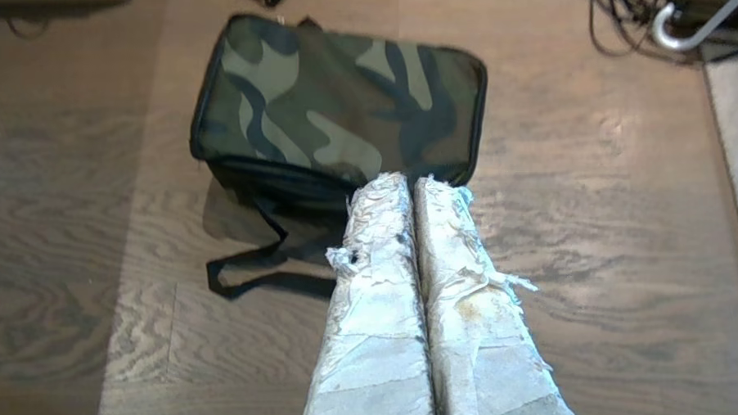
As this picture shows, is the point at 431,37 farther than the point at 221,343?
Yes

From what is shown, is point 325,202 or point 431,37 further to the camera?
point 431,37

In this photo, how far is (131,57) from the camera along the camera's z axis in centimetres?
81.6

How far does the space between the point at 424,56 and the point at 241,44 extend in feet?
0.681

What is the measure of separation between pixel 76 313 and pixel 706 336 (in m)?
0.804

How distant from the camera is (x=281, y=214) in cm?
69.3

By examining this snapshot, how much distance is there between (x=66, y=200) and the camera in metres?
0.739

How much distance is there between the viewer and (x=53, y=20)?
84.2 centimetres

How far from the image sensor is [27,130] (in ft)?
2.552

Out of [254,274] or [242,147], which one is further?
[254,274]

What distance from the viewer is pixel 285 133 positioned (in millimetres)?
572

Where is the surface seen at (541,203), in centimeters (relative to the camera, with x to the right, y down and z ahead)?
(23.3, -0.5, 71.9)

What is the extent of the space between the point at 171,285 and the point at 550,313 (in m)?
0.492

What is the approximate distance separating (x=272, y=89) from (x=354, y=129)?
4.07 inches

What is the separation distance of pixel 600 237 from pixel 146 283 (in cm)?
60.4

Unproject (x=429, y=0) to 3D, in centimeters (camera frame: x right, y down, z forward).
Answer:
(9.5, -32.3, 84.1)

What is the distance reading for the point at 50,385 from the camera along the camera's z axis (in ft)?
2.146

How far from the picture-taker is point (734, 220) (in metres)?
0.704

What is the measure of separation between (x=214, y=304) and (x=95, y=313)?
0.158 metres

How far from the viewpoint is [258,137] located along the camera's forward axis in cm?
57.1

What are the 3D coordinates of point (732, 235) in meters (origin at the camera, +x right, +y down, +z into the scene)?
(0.481, 0.037, 0.698)
